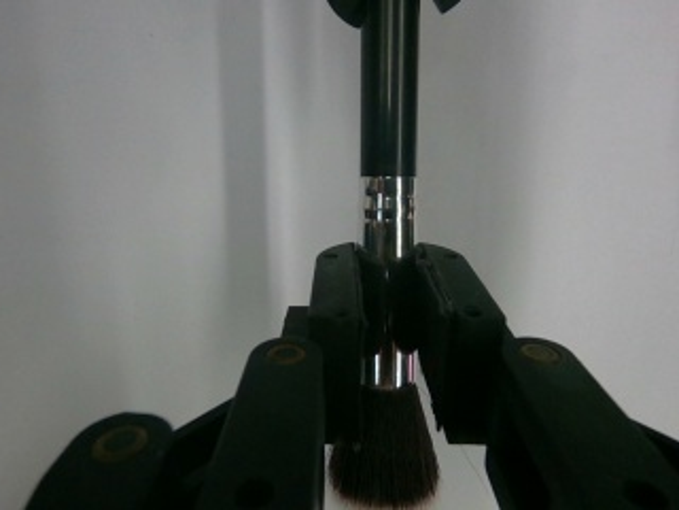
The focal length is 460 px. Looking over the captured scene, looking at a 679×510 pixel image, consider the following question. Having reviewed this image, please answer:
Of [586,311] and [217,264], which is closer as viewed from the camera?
[217,264]

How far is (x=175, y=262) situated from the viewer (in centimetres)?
14.9

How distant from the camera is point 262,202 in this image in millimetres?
151

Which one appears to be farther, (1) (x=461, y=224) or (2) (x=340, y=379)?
(1) (x=461, y=224)

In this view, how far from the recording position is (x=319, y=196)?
15.5 centimetres

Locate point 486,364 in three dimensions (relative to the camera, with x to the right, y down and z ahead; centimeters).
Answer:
(2.4, 1.8, 7.6)

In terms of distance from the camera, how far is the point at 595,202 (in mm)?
180

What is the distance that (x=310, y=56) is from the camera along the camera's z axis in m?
0.146

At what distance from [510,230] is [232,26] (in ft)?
0.391

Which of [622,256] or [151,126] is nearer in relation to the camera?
[151,126]

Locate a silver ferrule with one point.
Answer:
[389, 209]

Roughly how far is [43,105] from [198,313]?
0.250ft

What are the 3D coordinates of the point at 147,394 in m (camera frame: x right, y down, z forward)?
(-0.065, 0.047, 0.156)

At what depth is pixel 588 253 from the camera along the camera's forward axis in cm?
18.4

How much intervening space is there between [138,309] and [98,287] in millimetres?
14

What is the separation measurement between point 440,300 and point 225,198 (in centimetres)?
9.0

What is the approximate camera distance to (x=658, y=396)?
20.7 cm

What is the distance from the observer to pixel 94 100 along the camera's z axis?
0.443 feet
